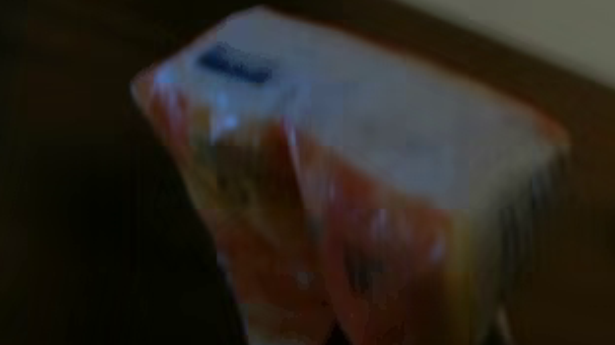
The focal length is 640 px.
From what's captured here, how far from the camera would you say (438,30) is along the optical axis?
266 millimetres

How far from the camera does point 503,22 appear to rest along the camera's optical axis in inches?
10.78

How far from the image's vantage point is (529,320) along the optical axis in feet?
0.815

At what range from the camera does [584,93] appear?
0.301 m

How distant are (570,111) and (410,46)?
0.308ft

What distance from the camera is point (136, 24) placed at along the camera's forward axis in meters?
0.208

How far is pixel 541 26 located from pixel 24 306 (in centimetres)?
22.6

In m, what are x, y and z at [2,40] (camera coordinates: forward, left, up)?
(0.190, 0.084, 0.038)

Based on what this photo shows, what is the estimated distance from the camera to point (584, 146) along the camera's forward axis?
0.951ft

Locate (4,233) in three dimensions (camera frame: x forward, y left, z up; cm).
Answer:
(17.9, 7.7, -1.5)

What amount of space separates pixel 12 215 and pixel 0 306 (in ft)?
0.075

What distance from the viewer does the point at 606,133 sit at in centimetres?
30.0

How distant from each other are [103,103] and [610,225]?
0.731 ft

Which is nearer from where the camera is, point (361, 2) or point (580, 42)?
point (361, 2)

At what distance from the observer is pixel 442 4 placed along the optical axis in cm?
26.6

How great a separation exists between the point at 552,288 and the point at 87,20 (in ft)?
0.659

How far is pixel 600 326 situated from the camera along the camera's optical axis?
26.6 cm

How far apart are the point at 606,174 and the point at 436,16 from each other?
11.4 centimetres

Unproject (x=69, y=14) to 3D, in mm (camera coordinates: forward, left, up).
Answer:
(200, 70, 48)
